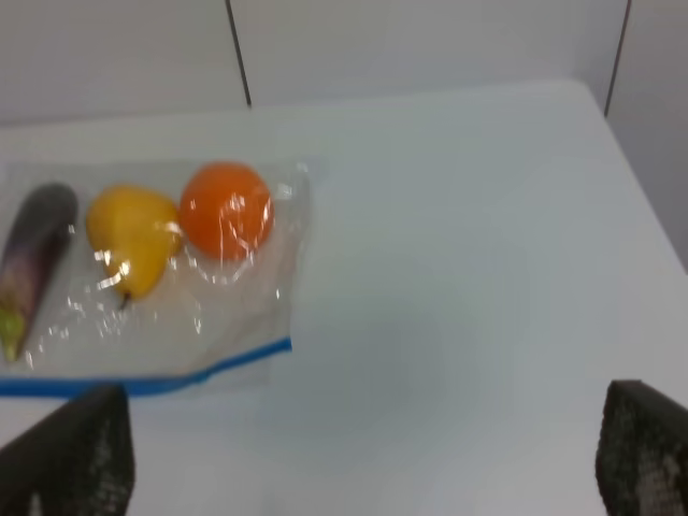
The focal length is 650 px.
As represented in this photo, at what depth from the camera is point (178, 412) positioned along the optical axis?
41.5 centimetres

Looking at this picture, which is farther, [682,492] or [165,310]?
[165,310]

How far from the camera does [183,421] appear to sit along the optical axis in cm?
41.1

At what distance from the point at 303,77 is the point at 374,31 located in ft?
0.28

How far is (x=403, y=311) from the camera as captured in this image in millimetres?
459

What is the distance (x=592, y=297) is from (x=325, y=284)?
7.47 inches

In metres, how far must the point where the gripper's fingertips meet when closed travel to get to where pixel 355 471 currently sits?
0.27

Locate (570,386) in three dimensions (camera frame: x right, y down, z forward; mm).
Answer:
(143, 78, 408)

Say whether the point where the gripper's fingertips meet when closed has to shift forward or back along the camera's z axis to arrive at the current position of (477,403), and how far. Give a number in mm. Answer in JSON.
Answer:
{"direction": "forward", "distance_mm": 284}

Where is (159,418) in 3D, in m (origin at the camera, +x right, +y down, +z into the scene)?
(-0.115, 0.099, 0.413)

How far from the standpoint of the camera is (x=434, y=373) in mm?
421

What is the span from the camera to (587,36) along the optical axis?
62.8 cm

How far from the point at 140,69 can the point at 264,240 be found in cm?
26.4

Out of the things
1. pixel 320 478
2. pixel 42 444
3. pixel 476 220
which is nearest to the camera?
pixel 42 444

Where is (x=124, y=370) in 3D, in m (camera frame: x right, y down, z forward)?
(-0.148, 0.074, 0.444)

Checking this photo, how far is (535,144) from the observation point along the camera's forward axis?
1.905 feet

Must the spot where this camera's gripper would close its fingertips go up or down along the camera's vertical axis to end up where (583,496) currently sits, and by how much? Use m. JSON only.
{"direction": "down", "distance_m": 0.097}

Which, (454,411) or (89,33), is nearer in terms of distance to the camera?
(454,411)

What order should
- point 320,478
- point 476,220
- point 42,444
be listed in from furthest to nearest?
point 476,220
point 320,478
point 42,444

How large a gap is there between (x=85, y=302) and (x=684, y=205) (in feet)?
2.13

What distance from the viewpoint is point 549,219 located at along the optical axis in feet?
1.68

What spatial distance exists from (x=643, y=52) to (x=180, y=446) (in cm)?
54.7

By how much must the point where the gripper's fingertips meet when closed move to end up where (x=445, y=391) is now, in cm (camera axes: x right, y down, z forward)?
(6.1, 5.2, 29.2)

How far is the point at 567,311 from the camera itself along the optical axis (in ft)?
1.47

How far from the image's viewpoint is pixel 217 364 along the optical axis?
439mm

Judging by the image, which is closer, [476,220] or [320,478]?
[320,478]

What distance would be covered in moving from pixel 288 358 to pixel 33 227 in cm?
25.0
